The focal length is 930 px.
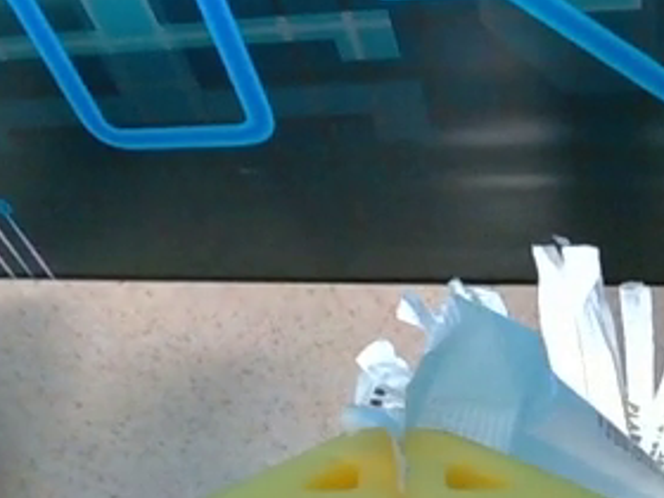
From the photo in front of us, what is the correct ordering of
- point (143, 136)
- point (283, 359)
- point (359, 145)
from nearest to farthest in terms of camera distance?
1. point (359, 145)
2. point (143, 136)
3. point (283, 359)

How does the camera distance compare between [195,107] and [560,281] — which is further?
[195,107]

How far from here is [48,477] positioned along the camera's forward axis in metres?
0.647

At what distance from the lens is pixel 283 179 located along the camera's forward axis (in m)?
0.605

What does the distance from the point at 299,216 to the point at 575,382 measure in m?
0.276

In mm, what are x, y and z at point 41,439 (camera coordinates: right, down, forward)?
(-198, 128, 668)

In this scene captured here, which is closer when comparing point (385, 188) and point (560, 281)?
point (560, 281)

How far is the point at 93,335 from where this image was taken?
0.714m

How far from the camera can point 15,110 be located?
1.993 feet

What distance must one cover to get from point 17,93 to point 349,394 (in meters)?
0.288

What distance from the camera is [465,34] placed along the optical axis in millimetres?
478

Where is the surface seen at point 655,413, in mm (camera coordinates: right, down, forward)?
(132, 67, 381)

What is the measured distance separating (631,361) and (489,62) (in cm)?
18.6

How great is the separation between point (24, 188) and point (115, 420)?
0.576 ft

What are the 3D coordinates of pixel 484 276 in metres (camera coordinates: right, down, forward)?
(0.106, 0.018, 0.643)

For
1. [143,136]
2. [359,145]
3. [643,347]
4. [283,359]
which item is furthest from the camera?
[283,359]

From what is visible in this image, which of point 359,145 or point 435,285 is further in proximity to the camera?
point 435,285

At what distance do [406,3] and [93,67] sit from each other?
20.4 cm

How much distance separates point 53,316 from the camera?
2.410 ft

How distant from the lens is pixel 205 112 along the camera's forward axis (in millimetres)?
571

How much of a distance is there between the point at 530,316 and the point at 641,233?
9.4 centimetres

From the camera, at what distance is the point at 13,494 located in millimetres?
647

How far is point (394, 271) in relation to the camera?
0.660 metres
